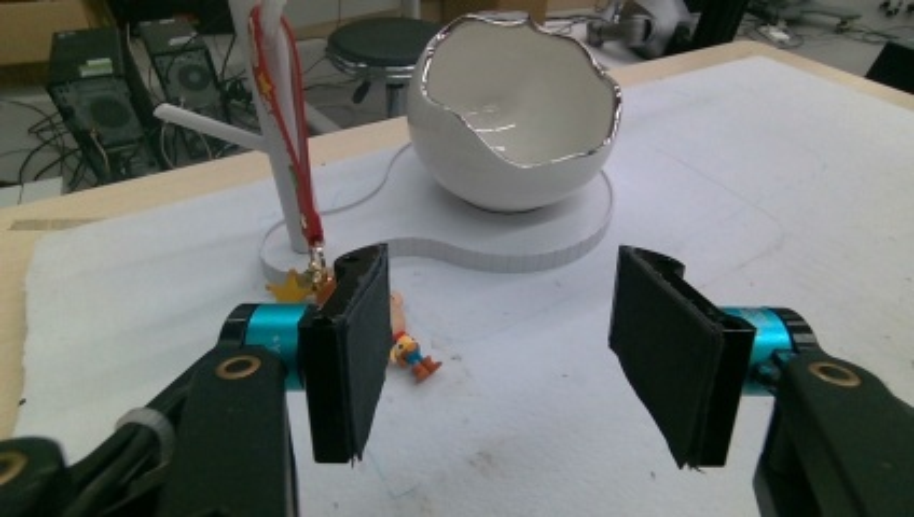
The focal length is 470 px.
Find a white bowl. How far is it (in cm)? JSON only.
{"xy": [516, 100], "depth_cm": 34.4}
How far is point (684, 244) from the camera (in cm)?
33.0
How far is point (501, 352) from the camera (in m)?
0.249
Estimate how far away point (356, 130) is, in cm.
45.4
